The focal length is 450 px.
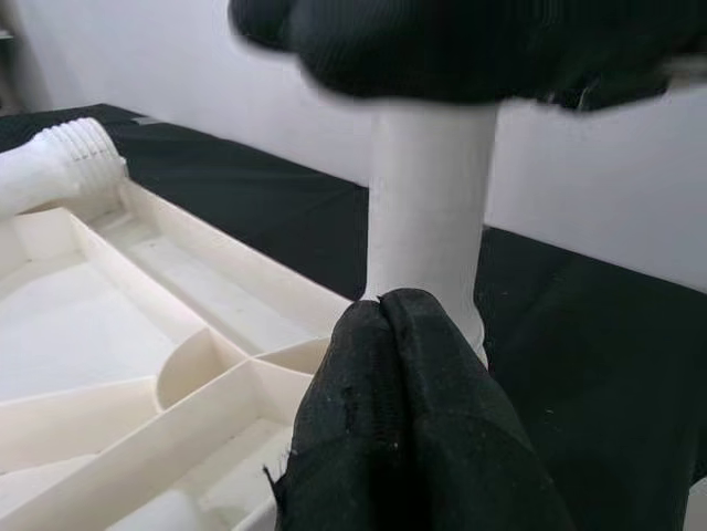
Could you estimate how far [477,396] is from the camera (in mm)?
62

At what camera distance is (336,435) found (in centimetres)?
6.0

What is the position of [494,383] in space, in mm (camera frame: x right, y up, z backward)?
(20, -18, -67)

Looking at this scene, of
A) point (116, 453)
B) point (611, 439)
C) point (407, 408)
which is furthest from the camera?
point (611, 439)

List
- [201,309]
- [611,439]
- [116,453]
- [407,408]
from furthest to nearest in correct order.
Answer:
[201,309] → [611,439] → [116,453] → [407,408]

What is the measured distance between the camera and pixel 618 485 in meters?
0.183

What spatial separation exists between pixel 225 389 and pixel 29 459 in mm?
75

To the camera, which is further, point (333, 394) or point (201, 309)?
point (201, 309)

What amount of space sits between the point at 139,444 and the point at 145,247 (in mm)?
186

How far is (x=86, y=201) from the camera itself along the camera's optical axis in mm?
326

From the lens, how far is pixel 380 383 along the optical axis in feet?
0.215

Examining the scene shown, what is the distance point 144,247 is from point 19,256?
0.075m

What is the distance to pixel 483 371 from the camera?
2.69 inches

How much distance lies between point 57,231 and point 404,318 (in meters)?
0.313

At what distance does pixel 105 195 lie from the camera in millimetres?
334

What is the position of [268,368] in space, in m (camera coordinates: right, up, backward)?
(-0.035, -0.041, -0.180)

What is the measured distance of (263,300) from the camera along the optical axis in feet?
0.847

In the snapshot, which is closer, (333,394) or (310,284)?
(333,394)

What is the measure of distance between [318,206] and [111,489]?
0.971ft

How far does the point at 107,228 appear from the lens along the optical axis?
1.078 feet

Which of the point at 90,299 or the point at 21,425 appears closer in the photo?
the point at 21,425

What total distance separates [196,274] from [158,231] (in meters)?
0.067

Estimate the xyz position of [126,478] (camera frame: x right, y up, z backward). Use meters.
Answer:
(-0.077, -0.071, -0.149)
